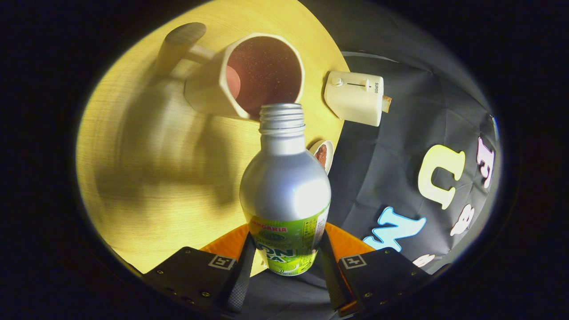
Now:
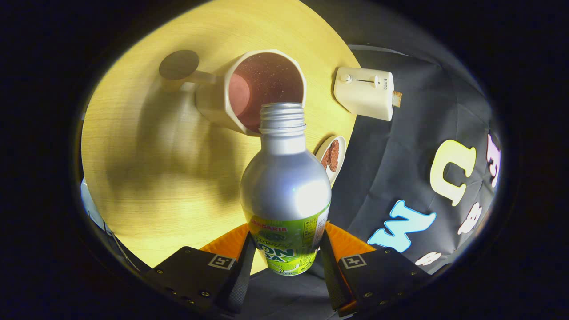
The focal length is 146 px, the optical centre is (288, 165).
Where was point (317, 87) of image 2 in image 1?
[308, 89]
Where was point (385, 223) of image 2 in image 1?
[373, 230]
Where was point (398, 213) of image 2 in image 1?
[386, 220]
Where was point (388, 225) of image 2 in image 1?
[376, 232]
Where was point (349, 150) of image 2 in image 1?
[336, 156]
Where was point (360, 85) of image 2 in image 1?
[351, 89]
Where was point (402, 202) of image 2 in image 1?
[390, 208]
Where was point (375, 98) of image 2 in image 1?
[366, 101]
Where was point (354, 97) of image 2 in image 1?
[344, 101]
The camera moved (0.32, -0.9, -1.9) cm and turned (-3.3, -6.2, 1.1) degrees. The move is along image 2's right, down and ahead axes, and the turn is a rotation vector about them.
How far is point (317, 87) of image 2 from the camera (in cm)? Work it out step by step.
In image 1: (308, 89)
Lens distortion: too large to triangulate
Depth by eye ≈ 33.2 cm
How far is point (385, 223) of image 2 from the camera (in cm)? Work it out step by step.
In image 1: (373, 230)
Lens distortion: too large to triangulate
Depth by eye ≈ 55.4 cm
